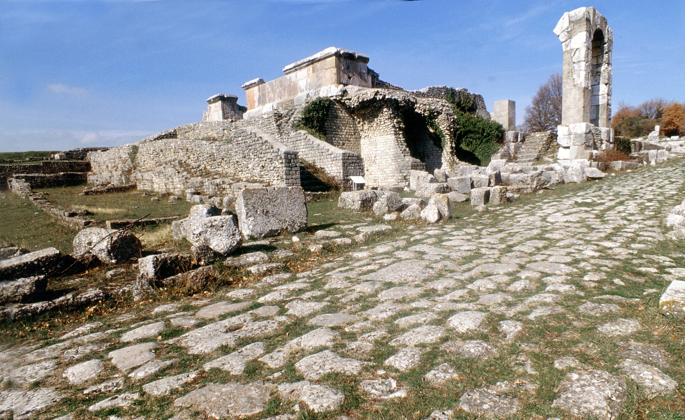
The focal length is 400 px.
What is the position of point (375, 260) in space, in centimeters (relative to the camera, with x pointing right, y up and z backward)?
(45, -70, -548)

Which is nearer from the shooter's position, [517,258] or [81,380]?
[81,380]

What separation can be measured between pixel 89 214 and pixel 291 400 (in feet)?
36.9

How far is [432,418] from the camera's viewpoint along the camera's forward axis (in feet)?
6.65

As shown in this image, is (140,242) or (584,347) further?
(140,242)

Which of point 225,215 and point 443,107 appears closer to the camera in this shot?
point 225,215

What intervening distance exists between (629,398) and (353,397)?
1.42 meters

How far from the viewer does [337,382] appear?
2402 mm

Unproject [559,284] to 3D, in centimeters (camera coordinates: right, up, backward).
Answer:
(205, -70, -375)

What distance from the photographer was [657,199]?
302 inches

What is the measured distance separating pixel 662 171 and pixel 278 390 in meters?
13.6

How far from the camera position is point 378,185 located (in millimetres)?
18016

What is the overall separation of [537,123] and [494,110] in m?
23.9

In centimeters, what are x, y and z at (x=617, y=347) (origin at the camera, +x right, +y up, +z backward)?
(174, -87, -252)

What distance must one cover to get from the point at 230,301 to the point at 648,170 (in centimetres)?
1368

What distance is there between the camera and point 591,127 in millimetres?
15086

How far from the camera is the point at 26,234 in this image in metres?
5.57

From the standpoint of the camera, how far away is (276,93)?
21891mm

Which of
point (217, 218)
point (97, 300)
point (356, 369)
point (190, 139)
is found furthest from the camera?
point (190, 139)

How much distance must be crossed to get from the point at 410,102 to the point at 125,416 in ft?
58.7

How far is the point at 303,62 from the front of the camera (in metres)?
19.7

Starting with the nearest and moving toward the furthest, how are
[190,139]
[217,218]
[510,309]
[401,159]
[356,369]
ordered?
[356,369], [510,309], [217,218], [401,159], [190,139]

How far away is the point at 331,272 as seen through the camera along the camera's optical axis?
16.9 ft
